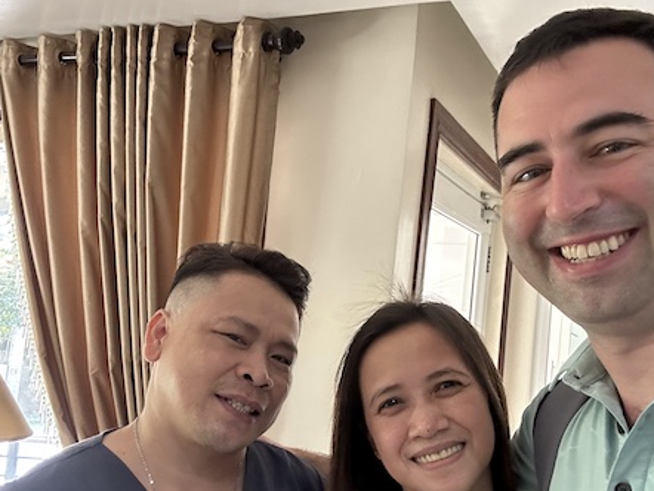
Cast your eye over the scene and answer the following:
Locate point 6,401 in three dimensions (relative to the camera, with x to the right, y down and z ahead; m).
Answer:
(-1.01, 0.49, 2.15)

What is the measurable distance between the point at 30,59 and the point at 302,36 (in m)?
1.05

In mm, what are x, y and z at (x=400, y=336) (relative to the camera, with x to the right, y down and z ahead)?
(124, 156, 1206)

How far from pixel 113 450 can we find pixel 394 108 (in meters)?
1.32

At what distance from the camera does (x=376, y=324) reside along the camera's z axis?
124cm

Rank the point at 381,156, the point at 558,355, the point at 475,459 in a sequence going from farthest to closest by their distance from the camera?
the point at 558,355, the point at 381,156, the point at 475,459

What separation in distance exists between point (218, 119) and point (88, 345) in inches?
34.0

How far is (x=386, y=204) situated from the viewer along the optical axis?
6.91 feet

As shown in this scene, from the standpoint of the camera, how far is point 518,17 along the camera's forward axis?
85.2 inches

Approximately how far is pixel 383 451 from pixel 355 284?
0.99 metres

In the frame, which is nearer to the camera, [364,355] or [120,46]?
[364,355]

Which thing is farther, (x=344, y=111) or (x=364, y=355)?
(x=344, y=111)

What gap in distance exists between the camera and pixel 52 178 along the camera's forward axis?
2.45 meters

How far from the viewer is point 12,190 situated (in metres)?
2.51

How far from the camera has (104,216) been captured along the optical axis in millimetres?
2336

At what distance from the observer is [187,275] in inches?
54.9

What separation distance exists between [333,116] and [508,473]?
137cm

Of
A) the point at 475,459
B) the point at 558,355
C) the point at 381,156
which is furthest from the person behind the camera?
the point at 558,355

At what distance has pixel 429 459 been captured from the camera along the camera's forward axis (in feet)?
3.61

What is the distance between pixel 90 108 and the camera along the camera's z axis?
245cm

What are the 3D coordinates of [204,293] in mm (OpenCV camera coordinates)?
(-230, 91, 1317)

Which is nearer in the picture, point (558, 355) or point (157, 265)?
point (157, 265)

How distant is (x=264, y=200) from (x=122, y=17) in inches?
30.7
